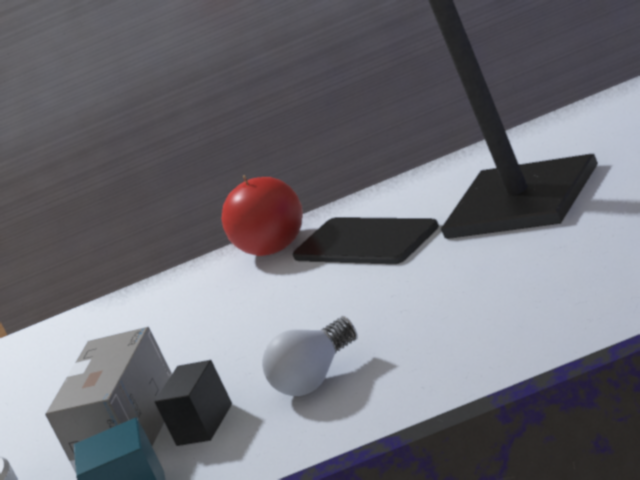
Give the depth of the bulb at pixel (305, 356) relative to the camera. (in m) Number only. 2.01
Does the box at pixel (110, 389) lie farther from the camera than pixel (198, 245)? no
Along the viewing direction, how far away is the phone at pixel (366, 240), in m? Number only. 2.25
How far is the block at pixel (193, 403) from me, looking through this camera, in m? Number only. 2.02
